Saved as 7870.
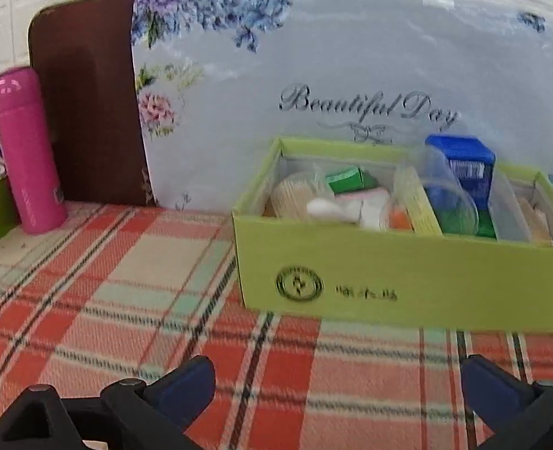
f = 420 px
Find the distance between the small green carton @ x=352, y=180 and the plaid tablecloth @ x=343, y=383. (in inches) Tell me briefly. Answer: Roughly 7 in.
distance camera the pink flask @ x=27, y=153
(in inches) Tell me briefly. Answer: Estimated at 16 in.
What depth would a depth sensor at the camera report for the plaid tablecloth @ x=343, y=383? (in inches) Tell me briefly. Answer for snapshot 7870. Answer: Depth: 11 in.
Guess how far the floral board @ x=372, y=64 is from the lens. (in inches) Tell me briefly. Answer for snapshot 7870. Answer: It's roughly 14 in from the lens.
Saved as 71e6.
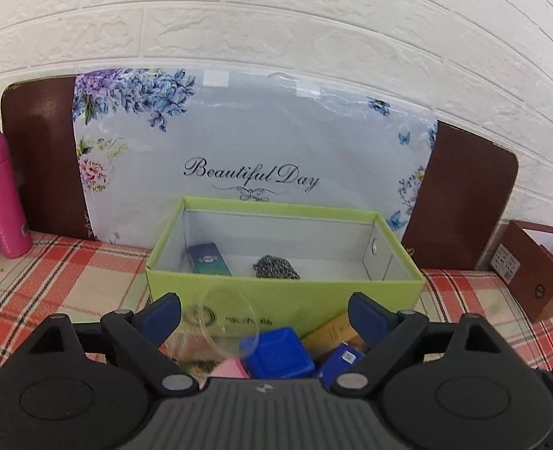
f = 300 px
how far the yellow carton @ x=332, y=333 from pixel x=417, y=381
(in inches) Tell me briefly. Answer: They're about 9 in apart.
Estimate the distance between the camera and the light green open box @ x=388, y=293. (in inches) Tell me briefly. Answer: Roughly 11 in.
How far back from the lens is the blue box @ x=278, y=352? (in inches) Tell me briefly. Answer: Maybe 10 in.
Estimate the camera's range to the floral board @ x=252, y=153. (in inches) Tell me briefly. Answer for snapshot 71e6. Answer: About 14 in.
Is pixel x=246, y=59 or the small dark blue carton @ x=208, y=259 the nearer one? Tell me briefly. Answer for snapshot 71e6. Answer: Pixel x=246, y=59, it seems.
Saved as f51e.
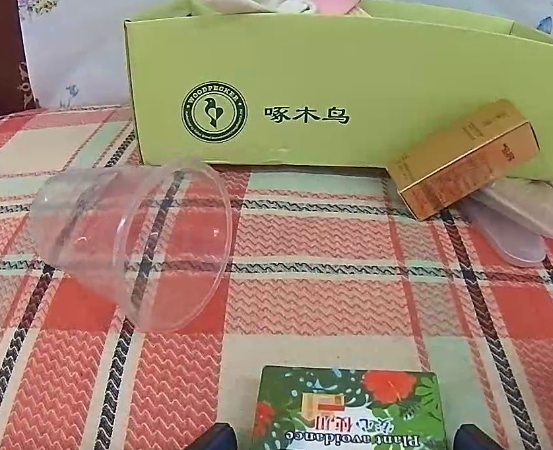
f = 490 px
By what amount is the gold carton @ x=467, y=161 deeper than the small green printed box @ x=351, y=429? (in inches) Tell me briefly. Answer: About 4 in further away.
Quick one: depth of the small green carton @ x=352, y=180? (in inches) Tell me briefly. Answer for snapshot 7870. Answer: The small green carton @ x=352, y=180 sits about 14 in away.
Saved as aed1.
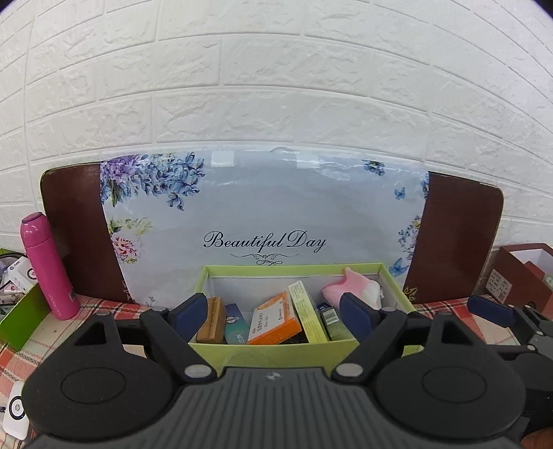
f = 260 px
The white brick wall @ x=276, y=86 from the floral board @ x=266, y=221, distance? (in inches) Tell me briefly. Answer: Roughly 7 in.
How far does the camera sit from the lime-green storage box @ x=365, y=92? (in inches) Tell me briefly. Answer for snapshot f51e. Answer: It's roughly 10 in from the lens.
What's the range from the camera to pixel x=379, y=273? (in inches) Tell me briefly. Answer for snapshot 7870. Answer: Estimated at 11 in.
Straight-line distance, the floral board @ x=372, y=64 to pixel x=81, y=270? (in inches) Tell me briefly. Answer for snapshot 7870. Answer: 13 in
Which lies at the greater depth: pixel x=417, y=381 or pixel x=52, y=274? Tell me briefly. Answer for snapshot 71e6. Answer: Pixel x=52, y=274, by depth.
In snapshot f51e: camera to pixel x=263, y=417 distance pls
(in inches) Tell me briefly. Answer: It's roughly 5 in from the lens.
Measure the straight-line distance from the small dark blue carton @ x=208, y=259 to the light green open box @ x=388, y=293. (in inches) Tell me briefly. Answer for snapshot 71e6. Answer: My estimate is 9 in.
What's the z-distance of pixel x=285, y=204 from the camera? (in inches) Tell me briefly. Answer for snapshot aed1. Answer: Its depth is about 13 in.
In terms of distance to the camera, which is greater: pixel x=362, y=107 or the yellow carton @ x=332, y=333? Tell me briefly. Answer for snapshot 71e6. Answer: I'd go with pixel x=362, y=107.
